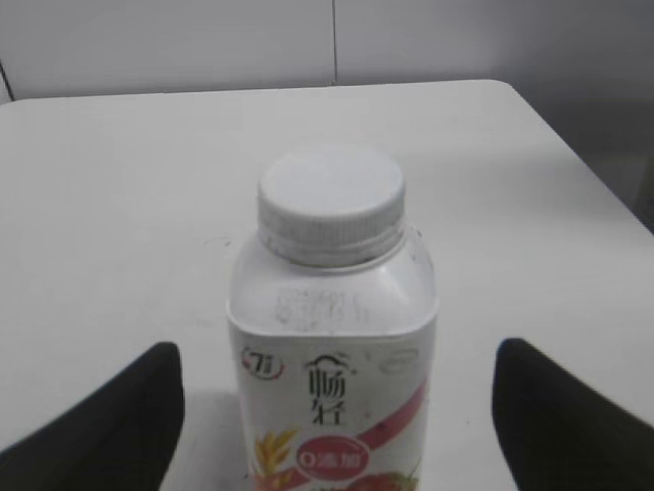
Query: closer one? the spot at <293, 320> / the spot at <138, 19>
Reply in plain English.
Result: That would be the spot at <293, 320>.
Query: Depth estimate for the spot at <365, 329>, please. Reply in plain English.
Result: Roughly 124mm.
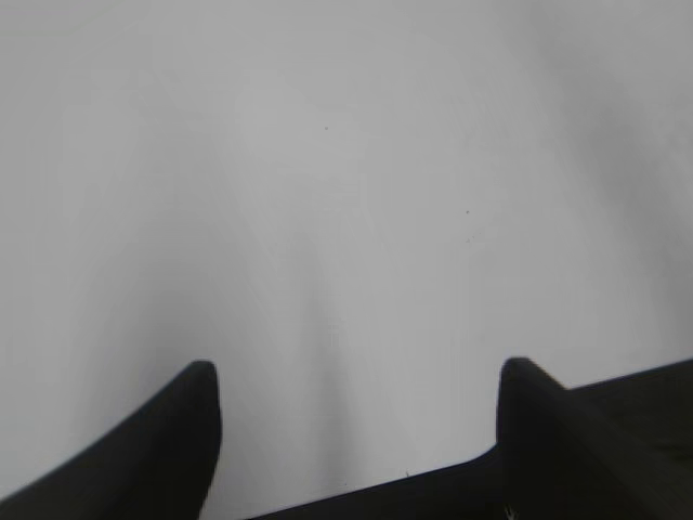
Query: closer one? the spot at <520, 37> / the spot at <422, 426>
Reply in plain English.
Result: That would be the spot at <422, 426>.
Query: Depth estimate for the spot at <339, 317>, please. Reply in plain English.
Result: Roughly 332mm.
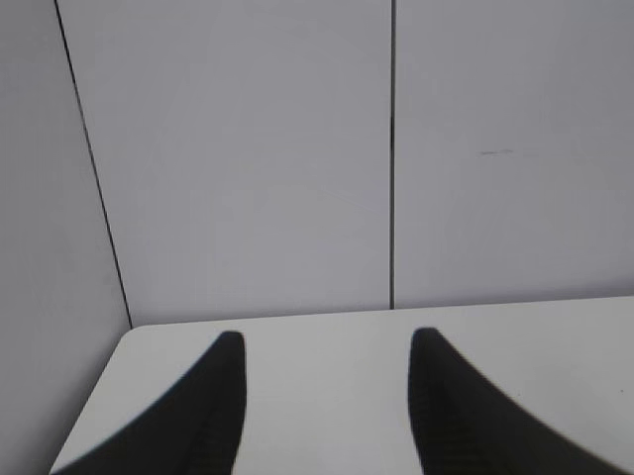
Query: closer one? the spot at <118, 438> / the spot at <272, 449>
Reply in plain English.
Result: That would be the spot at <118, 438>.
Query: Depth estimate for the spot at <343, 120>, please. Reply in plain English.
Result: Roughly 597mm.
